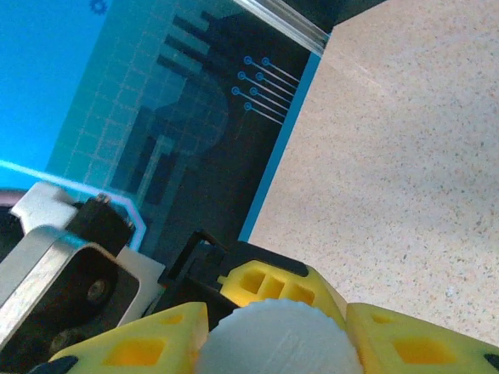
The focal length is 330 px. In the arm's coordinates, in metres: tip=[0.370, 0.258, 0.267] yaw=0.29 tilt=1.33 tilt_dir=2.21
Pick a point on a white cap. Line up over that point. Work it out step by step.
White cap: at (276, 350)
Spot straight below the gripper: (278, 320)
Offset right in the picture ~ 0.012 m
Offset up in the picture ~ -0.012 m
Picture right, in the arm's axes = (cos(yaw), sin(yaw)) = (cos(0.29), sin(0.29)) = (0.958, 0.286)
Picture up, in the arm's axes = (-sin(yaw), cos(yaw)) = (-0.286, 0.958)
Move = offset right * picture right + offset up * picture up = 0.012 * (0.958, 0.286) + (-0.012) * (-0.286, 0.958) = (0.015, -0.008) m
New position = tip + move = (0.370, 0.258) + (0.015, -0.008) = (0.385, 0.250) m
Length of the move = sqrt(0.015**2 + (-0.008)**2) = 0.017 m
Lined up to begin with (within 0.02 m)? 0.017 < 0.02, so yes
